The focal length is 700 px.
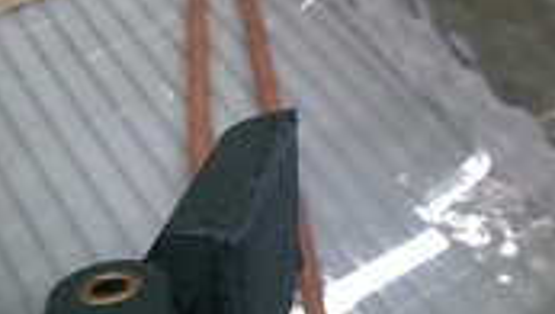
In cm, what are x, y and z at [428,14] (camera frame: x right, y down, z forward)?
(4.9, -4.6, 21.9)

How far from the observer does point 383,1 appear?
239 mm

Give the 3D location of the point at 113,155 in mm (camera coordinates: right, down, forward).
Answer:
(-52, -1, 241)

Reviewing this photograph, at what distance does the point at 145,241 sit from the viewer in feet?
0.733

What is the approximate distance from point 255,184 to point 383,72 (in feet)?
0.587

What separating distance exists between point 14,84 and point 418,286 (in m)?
0.156

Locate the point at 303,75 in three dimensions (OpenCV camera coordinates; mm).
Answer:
(10, -30, 255)

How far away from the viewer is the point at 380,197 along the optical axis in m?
0.227

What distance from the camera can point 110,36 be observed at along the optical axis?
0.885 ft

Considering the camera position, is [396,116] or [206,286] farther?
[396,116]

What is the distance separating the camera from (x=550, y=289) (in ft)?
0.676

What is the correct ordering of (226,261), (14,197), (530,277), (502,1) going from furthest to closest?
(14,197) → (530,277) → (502,1) → (226,261)

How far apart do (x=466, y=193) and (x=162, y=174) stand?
0.100m

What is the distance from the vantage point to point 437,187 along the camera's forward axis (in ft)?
0.744

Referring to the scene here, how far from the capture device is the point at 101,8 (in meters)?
0.278

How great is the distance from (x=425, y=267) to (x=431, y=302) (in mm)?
11

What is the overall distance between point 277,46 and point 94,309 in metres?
0.204

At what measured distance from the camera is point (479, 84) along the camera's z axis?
0.706ft

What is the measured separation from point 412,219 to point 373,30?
2.98 inches

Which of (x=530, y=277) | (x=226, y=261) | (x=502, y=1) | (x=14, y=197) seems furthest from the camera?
(x=14, y=197)

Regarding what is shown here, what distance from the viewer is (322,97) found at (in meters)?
0.249

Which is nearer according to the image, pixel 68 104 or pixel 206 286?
pixel 206 286
